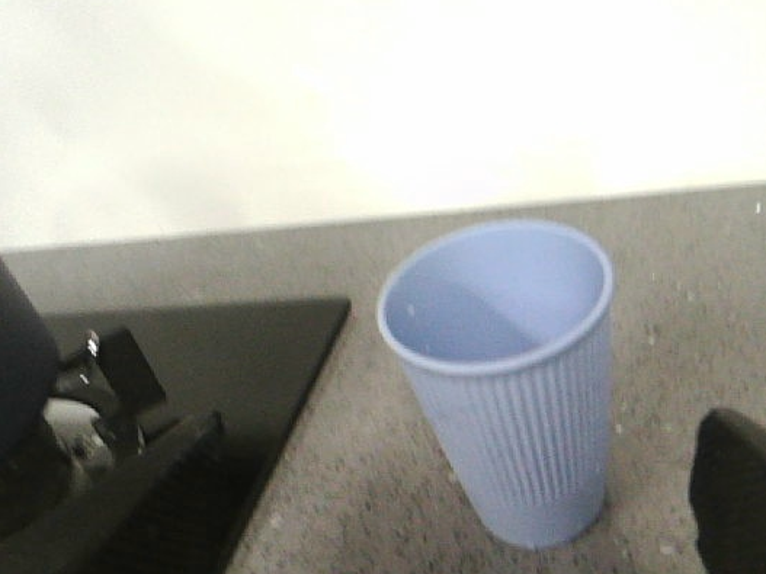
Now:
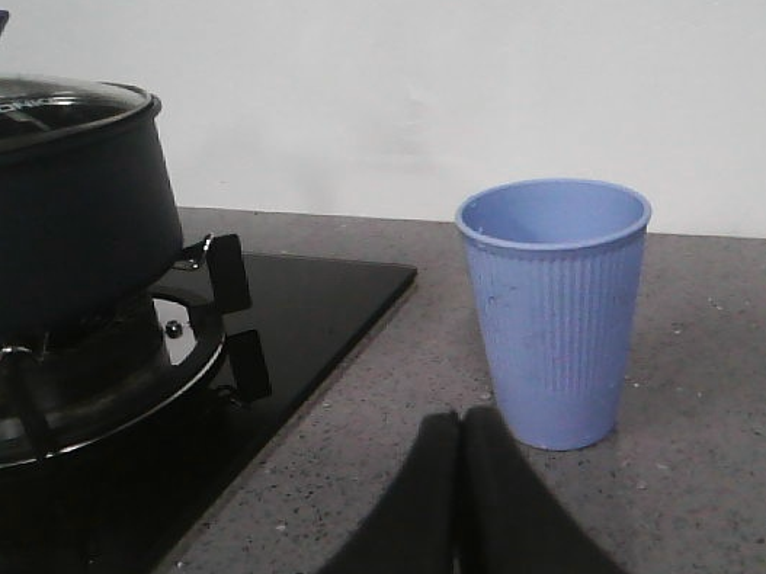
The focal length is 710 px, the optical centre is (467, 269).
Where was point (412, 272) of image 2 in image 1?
[344, 305]
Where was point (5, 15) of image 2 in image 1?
out of view
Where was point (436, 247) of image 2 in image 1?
[368, 260]
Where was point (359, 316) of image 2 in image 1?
[294, 383]
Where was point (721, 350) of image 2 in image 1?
[704, 360]
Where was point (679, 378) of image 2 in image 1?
[665, 410]
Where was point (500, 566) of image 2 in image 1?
on the gripper
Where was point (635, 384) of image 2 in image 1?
[618, 427]
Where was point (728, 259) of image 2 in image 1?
[690, 224]
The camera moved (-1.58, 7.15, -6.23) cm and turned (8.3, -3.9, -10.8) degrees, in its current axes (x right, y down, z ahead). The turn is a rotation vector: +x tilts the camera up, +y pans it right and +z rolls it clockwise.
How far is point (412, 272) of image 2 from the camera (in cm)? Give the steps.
Same point in image 1: (344, 305)
Lens distortion: small
With the camera's turn undone = (344, 305) rotated by (-8.3, 3.9, 10.8) degrees = (377, 389)
Disparity in y = 389 - 272 = 117 px
Pixels from centre = 389 - 269 = 120 px
Depth = (focal length × move down - pixels from centre × move ahead) / disparity = (710 × 7.15 - 120 × (-6.23)) / 117 = (5076.5 - (-747.6)) / 117 = 5824.1 / 117 = 49.8 cm
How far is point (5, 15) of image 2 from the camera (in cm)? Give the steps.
Same point in image 1: out of view, so can't triangulate
Estimated depth ≈ 32.9 cm
